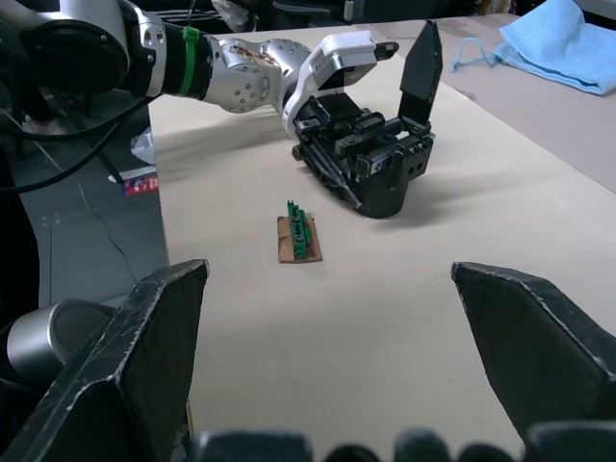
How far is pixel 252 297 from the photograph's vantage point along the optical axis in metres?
0.237

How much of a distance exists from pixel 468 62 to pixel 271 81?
39.4 centimetres

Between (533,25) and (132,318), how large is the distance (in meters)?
0.738

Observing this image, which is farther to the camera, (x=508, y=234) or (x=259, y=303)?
(x=508, y=234)

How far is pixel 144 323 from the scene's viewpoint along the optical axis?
0.214 feet

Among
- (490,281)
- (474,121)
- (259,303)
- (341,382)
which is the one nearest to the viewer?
(490,281)

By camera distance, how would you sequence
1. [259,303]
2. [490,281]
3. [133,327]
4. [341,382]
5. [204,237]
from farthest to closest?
[204,237], [259,303], [341,382], [490,281], [133,327]

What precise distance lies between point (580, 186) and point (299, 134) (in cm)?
25.9

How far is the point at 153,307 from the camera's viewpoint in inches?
2.71

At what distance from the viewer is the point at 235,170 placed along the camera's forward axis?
0.345 m

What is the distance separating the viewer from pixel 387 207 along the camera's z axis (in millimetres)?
290

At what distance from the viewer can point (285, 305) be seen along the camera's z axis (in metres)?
0.233

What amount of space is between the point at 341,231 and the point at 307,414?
138mm

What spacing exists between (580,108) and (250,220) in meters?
0.453

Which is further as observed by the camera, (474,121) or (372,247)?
(474,121)

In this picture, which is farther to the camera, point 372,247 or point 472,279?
point 372,247

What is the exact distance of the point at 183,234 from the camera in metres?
0.279

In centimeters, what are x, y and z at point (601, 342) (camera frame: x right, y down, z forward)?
(4.7, 1.8, 6.1)

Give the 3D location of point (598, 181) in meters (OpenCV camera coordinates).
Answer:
(0.266, -0.046, 0.348)

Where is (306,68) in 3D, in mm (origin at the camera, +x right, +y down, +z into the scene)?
(-4, -130, 303)

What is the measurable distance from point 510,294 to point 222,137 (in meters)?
0.357

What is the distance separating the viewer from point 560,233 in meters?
0.291

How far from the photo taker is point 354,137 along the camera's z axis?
268mm
